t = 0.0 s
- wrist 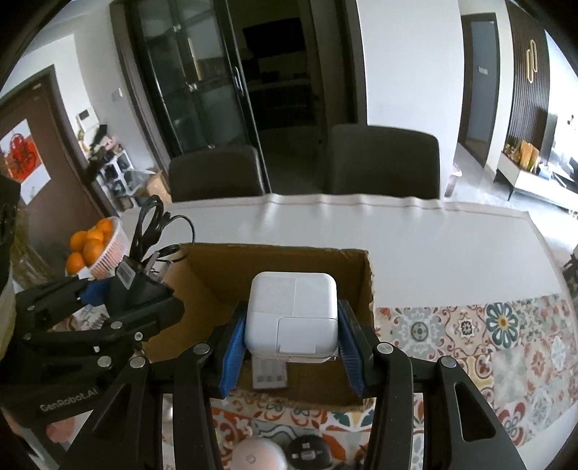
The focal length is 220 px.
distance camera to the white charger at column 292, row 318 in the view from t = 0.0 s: 3.9 inches
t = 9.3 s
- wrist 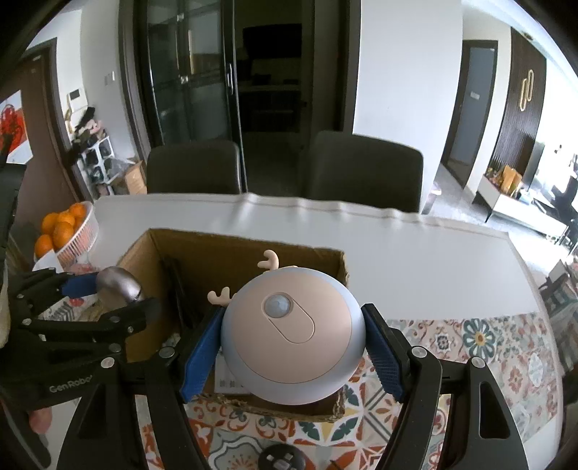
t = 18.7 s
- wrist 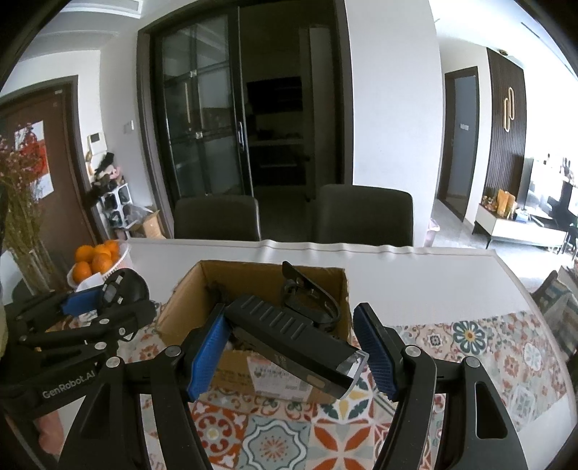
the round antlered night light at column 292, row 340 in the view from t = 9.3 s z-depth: 3.4 inches
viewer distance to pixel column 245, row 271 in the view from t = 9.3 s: 9.2 inches
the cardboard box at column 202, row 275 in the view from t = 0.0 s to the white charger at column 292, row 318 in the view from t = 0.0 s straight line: 9.4 inches
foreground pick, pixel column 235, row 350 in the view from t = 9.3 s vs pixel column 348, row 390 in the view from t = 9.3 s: Pixel column 235, row 350 in the view from t = 9.3 s
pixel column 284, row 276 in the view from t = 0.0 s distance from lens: 4.4 inches
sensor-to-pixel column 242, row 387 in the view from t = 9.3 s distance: 9.2 inches
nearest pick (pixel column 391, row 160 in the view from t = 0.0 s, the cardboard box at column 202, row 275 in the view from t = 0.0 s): The cardboard box at column 202, row 275 in the view from t = 0.0 s
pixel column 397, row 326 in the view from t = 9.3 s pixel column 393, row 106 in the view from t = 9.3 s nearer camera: Pixel column 397, row 326 in the view from t = 9.3 s
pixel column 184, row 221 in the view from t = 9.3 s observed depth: 19.1 inches
